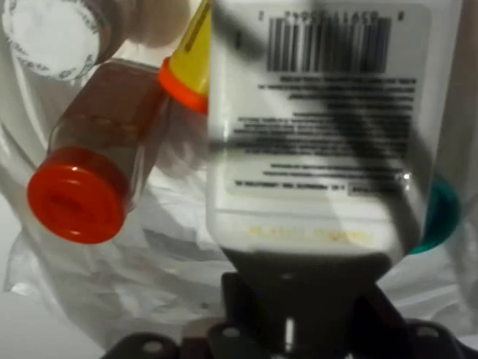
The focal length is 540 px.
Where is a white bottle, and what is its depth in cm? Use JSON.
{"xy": [333, 45], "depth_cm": 12.2}
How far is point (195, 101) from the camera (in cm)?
25.5
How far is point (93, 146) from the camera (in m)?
0.23
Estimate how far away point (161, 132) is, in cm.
28.3
